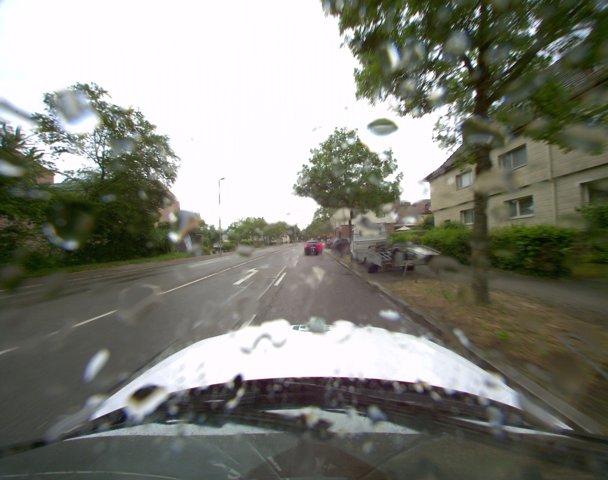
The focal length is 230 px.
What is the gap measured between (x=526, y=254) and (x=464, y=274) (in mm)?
1646

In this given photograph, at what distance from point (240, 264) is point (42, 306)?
8634 mm

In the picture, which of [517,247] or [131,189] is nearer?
[517,247]

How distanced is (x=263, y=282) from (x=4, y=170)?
1422cm

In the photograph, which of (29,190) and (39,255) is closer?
(29,190)

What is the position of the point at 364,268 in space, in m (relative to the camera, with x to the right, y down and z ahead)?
(2.67, 1.39, 10.74)

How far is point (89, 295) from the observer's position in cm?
721

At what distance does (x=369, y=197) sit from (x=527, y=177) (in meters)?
8.59

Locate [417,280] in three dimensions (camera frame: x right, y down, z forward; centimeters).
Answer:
(329, 124, 683)

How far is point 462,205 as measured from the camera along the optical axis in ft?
54.6

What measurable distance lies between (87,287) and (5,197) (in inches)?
296

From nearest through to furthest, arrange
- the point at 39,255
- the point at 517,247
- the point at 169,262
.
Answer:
the point at 517,247
the point at 39,255
the point at 169,262

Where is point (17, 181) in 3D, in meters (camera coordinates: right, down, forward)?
(-14.75, -2.88, 11.53)

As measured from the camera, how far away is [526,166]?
1158 centimetres

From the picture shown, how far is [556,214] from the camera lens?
1041cm

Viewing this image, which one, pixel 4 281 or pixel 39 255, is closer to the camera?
pixel 4 281

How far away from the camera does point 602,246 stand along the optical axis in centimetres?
496

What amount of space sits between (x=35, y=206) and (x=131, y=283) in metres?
8.25

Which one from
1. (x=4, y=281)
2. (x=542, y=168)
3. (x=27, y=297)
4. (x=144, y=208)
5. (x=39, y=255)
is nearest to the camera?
(x=27, y=297)

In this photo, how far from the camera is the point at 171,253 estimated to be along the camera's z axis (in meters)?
27.4

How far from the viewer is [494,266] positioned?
26.2 ft

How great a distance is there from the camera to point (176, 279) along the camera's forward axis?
9443 millimetres

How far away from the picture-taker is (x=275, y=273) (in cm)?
1023
